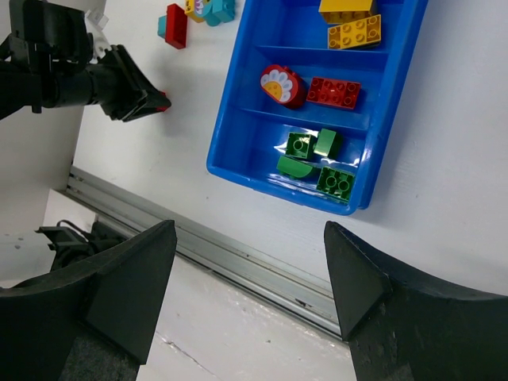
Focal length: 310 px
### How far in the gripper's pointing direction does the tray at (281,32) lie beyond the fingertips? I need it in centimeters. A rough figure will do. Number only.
37

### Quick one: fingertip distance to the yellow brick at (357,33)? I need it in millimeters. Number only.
321

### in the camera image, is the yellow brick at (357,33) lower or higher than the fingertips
Higher.

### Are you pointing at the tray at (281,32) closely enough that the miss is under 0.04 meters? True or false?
False.

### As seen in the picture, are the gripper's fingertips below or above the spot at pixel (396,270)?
Above.

